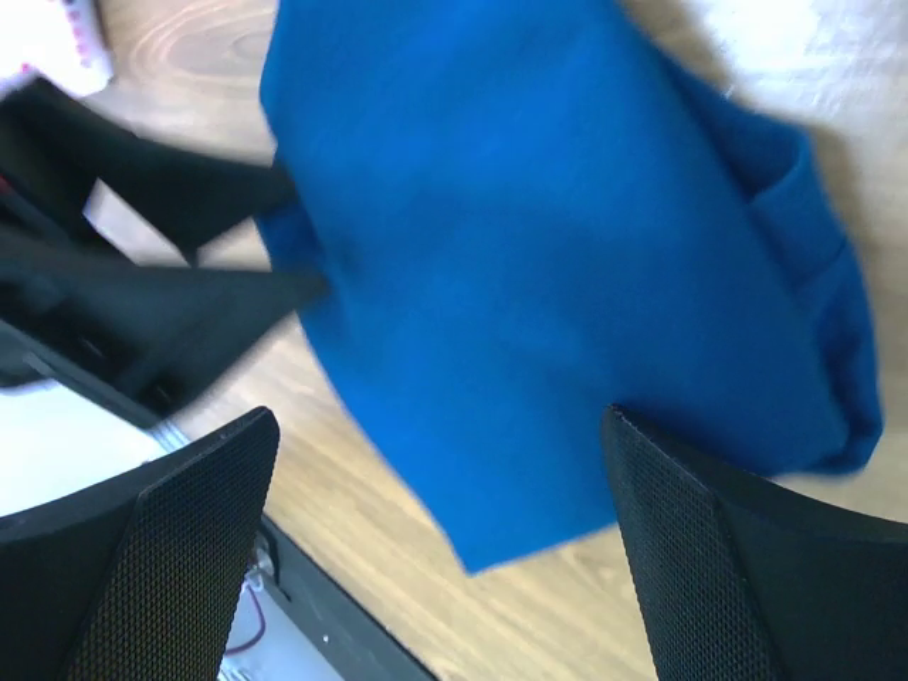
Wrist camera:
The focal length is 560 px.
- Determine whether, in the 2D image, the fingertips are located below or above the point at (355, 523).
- above
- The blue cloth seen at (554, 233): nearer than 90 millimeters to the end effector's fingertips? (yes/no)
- yes
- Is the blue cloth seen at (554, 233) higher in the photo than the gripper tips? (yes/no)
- yes
